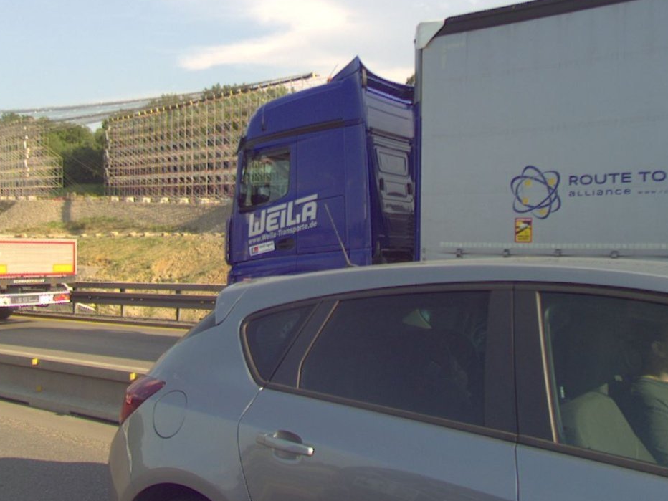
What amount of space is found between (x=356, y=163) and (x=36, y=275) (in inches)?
385

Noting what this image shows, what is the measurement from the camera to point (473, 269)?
2682mm

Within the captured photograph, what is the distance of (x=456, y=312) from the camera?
84.3 inches

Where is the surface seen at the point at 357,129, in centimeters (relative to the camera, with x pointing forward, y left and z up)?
(887, -27, 144)

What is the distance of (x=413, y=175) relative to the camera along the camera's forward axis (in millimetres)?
8709

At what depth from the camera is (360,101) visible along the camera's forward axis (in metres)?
8.85

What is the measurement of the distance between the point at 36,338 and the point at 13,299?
2.29 meters

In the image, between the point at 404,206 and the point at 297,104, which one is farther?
the point at 404,206

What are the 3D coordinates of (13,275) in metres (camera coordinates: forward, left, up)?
(15.03, 7.05, -0.53)

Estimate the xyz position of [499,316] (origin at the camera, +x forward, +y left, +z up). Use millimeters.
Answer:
(2121, -465, -181)

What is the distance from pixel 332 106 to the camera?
9062mm

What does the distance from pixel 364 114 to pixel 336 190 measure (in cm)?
95

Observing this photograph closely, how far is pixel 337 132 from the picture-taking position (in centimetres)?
902

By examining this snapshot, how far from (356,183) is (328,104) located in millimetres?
1079

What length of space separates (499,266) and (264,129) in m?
6.78

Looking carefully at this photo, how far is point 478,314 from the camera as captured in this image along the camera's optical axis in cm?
209

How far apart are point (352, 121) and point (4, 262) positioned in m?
9.63

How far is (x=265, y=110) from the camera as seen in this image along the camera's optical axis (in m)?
9.75

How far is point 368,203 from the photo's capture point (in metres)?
8.74
